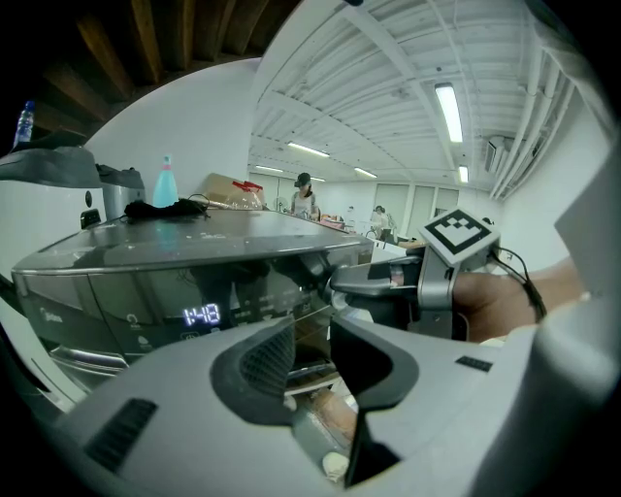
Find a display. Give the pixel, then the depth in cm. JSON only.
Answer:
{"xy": [201, 314], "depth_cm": 10.8}

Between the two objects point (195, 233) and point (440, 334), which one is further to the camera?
point (195, 233)

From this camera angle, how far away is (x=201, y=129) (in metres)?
0.93

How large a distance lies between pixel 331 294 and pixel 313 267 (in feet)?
0.15

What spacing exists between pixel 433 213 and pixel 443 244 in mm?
6303

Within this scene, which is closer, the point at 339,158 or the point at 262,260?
the point at 262,260

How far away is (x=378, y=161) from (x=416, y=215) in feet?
8.40

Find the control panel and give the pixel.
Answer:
(146, 291)

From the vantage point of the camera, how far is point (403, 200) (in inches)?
197.01

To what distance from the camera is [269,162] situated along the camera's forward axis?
17.659ft

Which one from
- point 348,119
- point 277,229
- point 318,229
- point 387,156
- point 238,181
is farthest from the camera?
point 387,156

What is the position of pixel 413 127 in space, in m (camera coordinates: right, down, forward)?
(1.834, -2.181, 1.941)

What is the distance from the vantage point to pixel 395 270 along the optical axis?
0.14 metres

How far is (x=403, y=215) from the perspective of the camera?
507.7 centimetres

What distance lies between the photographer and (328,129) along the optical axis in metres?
2.70

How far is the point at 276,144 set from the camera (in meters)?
3.73

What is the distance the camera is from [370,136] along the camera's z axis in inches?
107.00

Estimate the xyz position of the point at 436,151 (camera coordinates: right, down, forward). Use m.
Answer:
(2.784, -2.152, 2.419)

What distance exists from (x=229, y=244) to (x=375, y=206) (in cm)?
602.8
